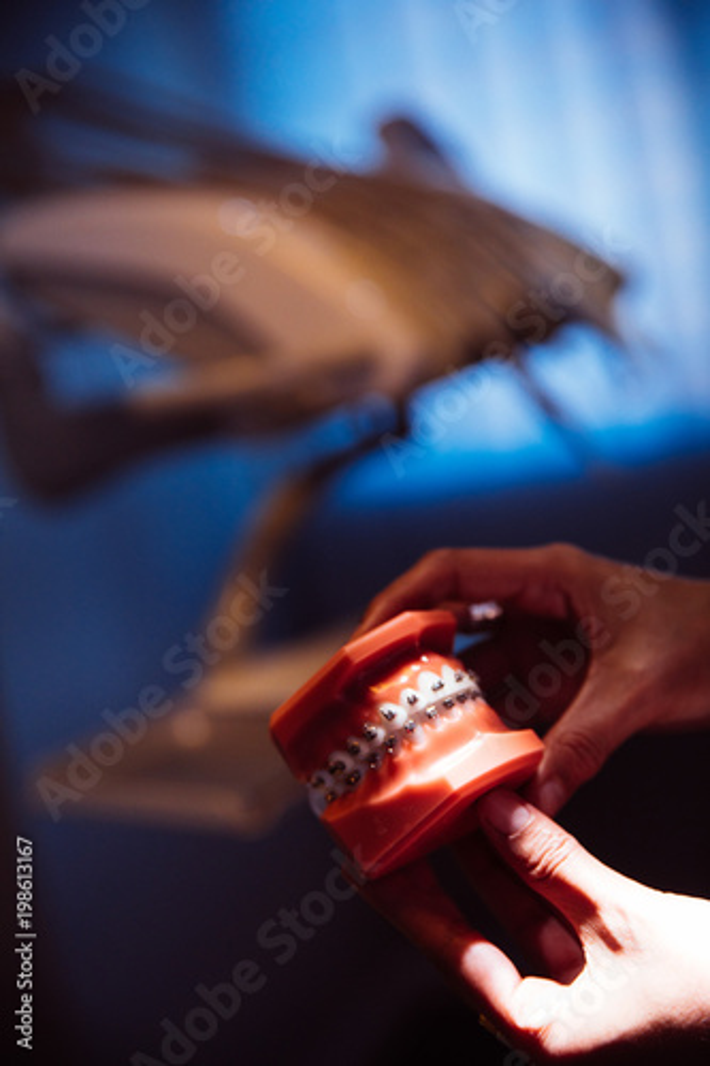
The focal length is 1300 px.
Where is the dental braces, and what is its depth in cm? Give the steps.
Pixel: (393, 732)
Edge pixels: (310, 798), (472, 670)
Apparent size = sqrt((472 - 310)**2 + (798 - 670)**2) = 206 px
Physical size ~ 5.2 cm
Depth = focal length * physical size / apparent size = 1300 * 5.2 / 206 = 32.8 cm
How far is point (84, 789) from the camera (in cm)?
43.1
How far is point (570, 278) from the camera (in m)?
0.423
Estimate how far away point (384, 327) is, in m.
0.425
